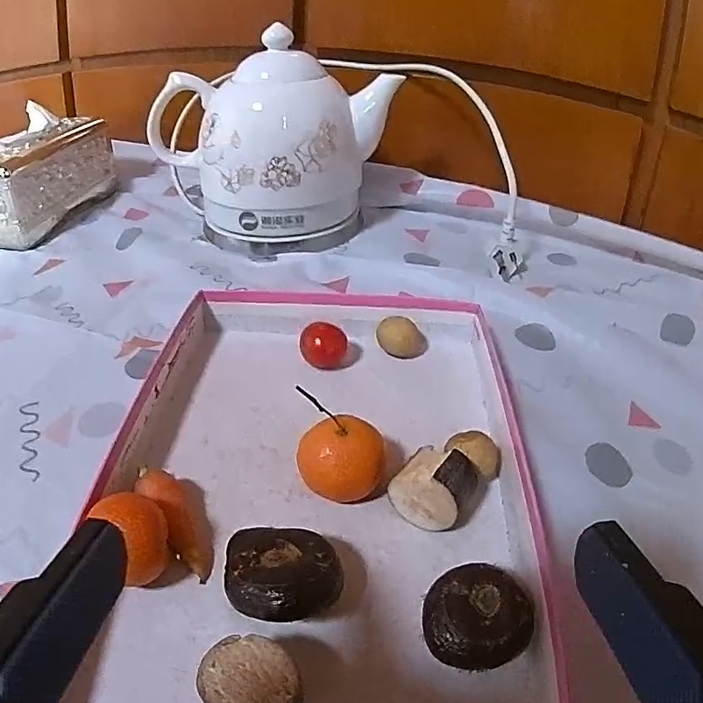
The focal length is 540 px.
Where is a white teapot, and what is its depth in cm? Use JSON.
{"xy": [283, 149], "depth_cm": 40.8}
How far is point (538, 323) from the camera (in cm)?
37.6
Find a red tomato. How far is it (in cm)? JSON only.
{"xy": [322, 339], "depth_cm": 32.0}
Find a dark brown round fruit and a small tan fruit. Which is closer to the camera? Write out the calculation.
Dark brown round fruit: pixel (478, 616), depth ≈ 17.9 cm
Small tan fruit: pixel (478, 446), depth ≈ 24.6 cm
Compare the depths: 17.9 < 24.6
Closer: dark brown round fruit
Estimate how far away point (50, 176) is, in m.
0.483
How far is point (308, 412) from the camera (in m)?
0.299
